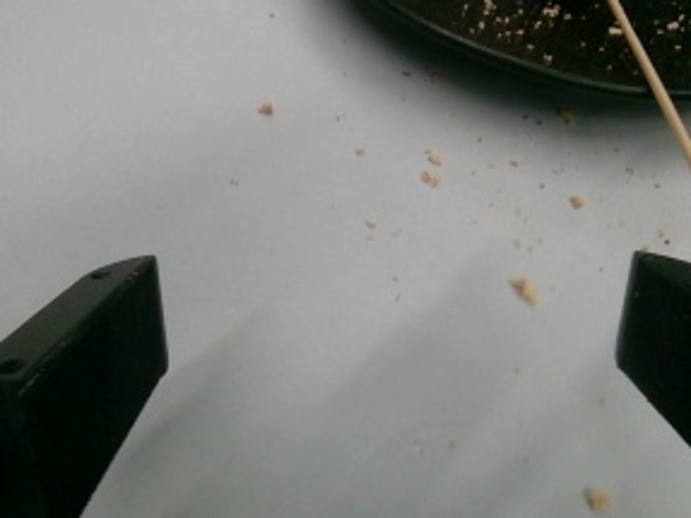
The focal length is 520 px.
From the viewpoint of this photo, the plate at (x=550, y=42) is 170 millimetres away.
From the viewpoint of this photo, the point at (x=133, y=249) is 132 millimetres away.
From the viewpoint of this photo, the point at (x=494, y=140) is 163 millimetres away.
From the viewpoint of this photo, the point at (x=123, y=121) is 153 millimetres away.
From the viewpoint of this photo, the point at (x=547, y=172) is 159 millimetres away.
From the viewpoint of this photo, the point at (x=441, y=143) is 161 millimetres away.
The segment joining the plate at (x=550, y=42) and the point at (x=494, y=140) has a length of 40 millimetres.
The actual distance between the point at (x=547, y=172) and the point at (x=624, y=509) is close to 92 millimetres.
